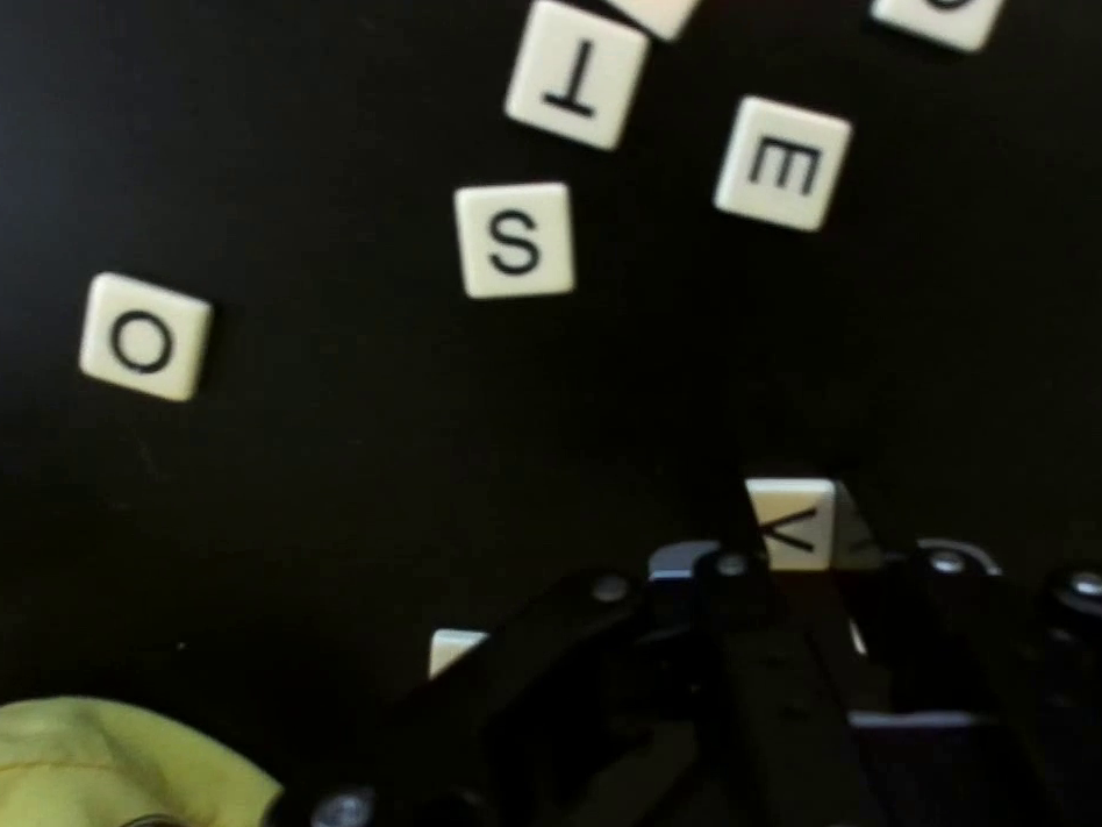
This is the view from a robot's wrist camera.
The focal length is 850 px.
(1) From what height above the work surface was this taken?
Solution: 6.1 inches
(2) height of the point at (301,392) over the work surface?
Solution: 0.0 inches
